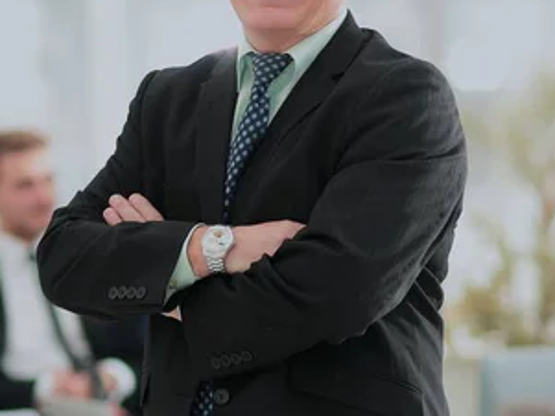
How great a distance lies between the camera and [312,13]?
3909mm

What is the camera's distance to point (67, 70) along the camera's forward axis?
14.0m

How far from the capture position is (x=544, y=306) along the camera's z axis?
40.5 ft

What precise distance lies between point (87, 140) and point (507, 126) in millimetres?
2097

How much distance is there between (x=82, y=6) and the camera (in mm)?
14050

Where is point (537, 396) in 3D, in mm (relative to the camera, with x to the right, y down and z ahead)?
(754, 548, 9151)

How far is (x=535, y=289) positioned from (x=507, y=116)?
72 cm

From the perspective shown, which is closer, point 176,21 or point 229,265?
point 229,265

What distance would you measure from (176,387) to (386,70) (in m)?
0.47

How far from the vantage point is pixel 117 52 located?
14088mm

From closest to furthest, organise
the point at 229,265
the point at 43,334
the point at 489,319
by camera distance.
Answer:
the point at 229,265
the point at 43,334
the point at 489,319

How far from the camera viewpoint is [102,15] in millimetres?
14076

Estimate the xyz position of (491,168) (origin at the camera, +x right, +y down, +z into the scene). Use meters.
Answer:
(0.99, -0.18, 14.58)

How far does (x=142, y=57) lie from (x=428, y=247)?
10.4 m

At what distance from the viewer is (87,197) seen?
4.25 m

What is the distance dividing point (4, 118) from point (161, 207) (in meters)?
9.70

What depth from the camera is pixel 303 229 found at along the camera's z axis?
3783 millimetres

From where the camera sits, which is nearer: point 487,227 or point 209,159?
point 209,159

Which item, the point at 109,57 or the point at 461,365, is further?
the point at 109,57

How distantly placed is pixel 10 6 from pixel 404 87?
1013 centimetres

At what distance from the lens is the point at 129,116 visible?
4.17 m

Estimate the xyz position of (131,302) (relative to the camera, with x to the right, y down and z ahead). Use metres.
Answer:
(-0.18, 0.12, 3.87)

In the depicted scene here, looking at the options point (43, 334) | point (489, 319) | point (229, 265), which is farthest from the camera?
point (489, 319)
